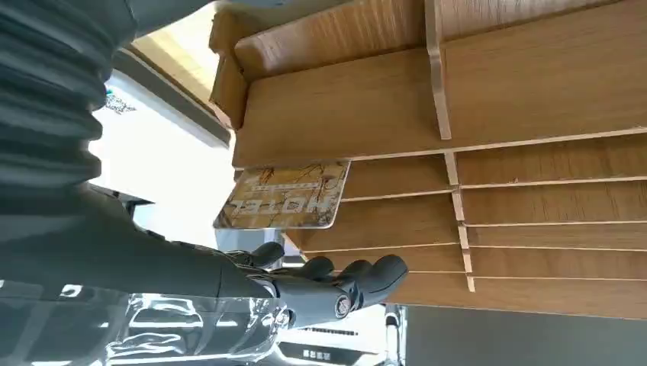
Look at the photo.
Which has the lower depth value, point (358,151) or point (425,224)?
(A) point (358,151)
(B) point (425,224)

(A) point (358,151)

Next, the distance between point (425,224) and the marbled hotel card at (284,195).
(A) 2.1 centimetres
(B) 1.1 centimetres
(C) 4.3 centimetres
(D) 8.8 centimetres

(D) 8.8 centimetres

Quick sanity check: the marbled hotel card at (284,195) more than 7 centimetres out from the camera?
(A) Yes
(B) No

(A) Yes

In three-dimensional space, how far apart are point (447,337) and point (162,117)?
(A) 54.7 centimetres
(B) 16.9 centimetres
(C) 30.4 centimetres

(C) 30.4 centimetres

